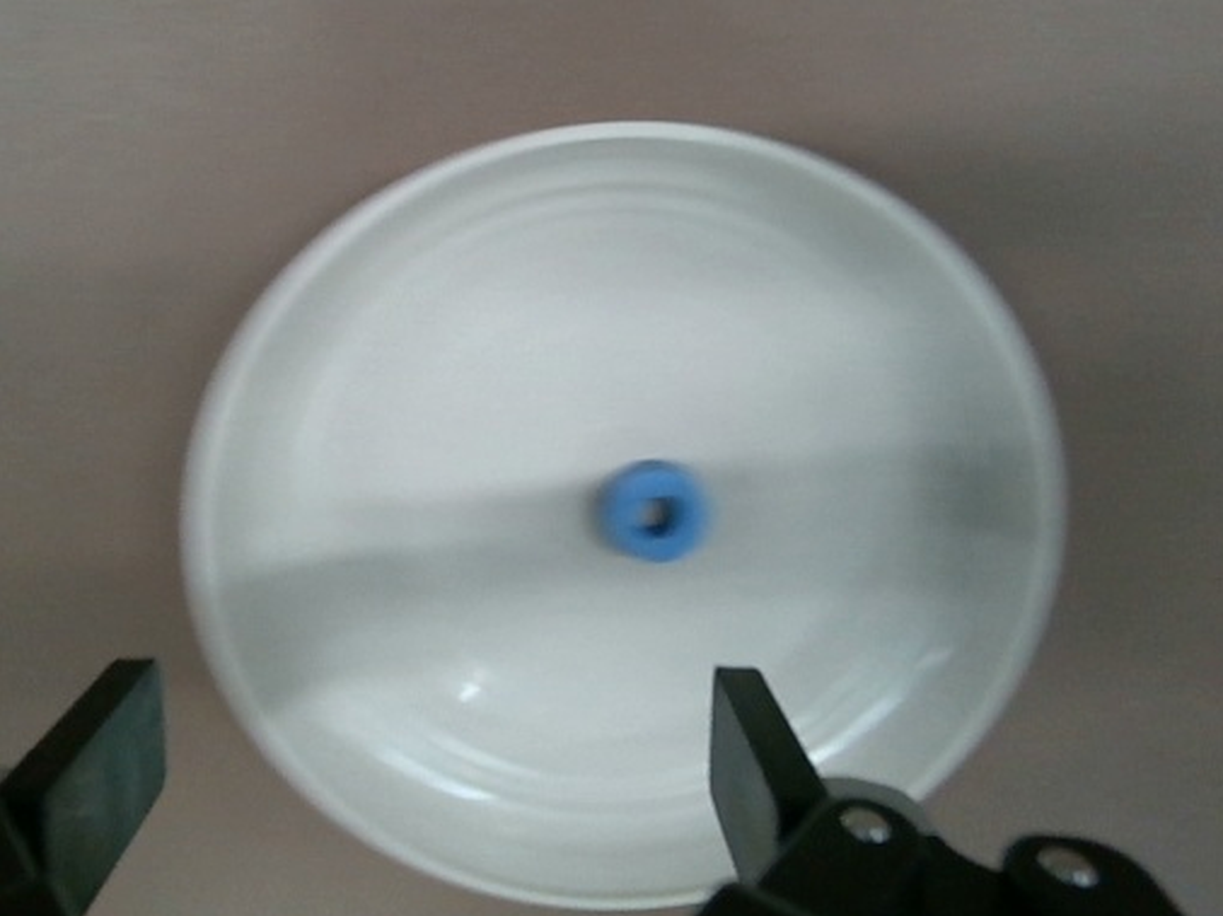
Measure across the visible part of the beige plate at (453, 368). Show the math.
Actual span ≈ 20.5 cm
Edge pixels: (225, 693), (1015, 323)
Span in pixels = √((1015 - 225)² + (693 - 323)²) = 872 px
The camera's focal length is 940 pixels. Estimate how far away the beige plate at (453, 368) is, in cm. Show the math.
Depth = focal length · actual span / span in pixels = 940 · 20.5 / 872 = 22.1 cm
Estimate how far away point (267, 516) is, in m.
0.227
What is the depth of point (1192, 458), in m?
0.232
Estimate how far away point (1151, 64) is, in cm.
20.9
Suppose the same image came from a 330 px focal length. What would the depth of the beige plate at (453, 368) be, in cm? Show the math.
Depth = focal length · actual span / span in pixels = 330 · 20.5 / 872 = 7.8 cm
